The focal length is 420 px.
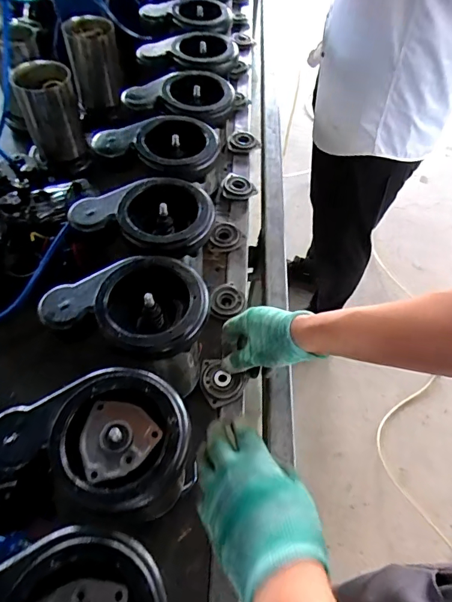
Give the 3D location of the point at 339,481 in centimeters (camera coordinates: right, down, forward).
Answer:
(34.7, 55.0, 127.2)

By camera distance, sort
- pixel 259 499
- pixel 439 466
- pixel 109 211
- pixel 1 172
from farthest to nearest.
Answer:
pixel 439 466
pixel 1 172
pixel 109 211
pixel 259 499

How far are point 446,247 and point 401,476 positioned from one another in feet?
3.241

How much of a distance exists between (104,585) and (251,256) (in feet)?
2.071

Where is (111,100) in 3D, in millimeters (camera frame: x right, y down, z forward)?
(-224, -392, 817)

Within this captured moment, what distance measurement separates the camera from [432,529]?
1204mm

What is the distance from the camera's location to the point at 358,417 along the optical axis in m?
1.340

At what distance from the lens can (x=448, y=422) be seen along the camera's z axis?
130.4 cm

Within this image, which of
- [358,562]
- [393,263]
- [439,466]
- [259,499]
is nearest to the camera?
[259,499]

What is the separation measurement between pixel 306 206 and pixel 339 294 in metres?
0.504

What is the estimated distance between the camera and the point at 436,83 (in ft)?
2.674

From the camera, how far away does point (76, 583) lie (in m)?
0.305

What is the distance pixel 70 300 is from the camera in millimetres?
429

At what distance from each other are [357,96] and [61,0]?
60.6 centimetres

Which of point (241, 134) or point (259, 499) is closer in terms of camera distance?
point (259, 499)

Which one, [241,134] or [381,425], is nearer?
[241,134]

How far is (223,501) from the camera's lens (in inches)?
14.22

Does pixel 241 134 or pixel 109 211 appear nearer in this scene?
pixel 109 211

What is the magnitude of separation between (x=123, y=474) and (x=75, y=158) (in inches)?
23.79

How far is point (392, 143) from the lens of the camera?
34.50 inches

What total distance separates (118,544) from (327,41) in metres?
0.944

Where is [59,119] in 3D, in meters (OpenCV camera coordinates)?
(-0.279, -0.303, 0.697)

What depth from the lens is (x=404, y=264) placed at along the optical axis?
167.4cm
